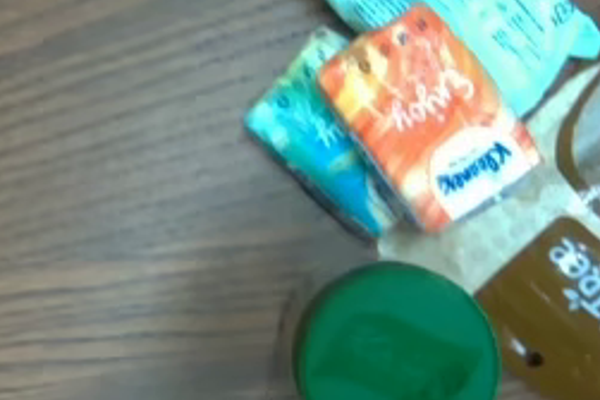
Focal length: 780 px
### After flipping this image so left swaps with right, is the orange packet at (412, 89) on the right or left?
left

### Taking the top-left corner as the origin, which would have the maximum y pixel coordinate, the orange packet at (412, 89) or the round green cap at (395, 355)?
the round green cap

